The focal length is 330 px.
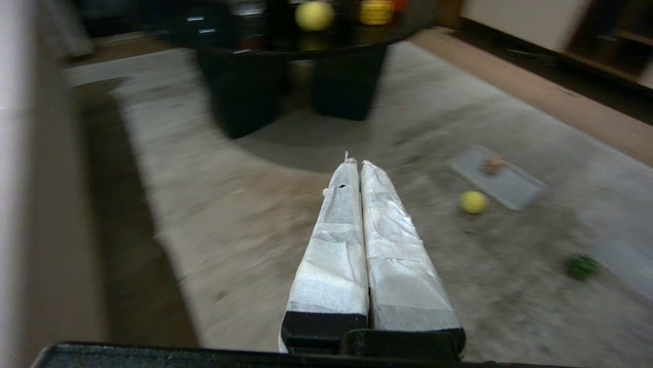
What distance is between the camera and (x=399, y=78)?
62.27 inches

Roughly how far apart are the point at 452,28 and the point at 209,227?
1972 millimetres

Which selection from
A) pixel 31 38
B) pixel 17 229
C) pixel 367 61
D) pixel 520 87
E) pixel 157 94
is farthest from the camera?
pixel 520 87

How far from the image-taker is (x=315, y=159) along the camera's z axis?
1.14 m

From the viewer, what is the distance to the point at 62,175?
2.175 feet

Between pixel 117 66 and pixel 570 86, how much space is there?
2205mm

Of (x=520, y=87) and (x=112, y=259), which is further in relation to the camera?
(x=520, y=87)

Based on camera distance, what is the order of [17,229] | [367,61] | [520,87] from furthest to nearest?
[520,87] → [367,61] → [17,229]

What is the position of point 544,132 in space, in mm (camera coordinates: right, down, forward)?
(862, -224, 1293)

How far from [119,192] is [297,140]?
1.965 ft

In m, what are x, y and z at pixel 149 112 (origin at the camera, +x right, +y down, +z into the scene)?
(-0.718, -0.308, 1.330)

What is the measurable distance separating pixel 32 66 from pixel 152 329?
608 millimetres

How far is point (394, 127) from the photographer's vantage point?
4.227 ft

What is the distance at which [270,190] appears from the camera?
1.03m

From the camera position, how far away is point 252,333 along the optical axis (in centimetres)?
72.7

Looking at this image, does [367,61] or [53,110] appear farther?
[367,61]

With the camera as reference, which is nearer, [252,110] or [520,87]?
[252,110]

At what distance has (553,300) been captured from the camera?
794 mm

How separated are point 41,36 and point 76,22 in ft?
3.31

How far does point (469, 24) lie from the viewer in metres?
2.05

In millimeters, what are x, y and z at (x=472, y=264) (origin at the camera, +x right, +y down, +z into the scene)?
(383, 198, 861)

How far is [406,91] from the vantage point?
1.49 meters

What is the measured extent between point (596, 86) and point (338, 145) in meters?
1.37
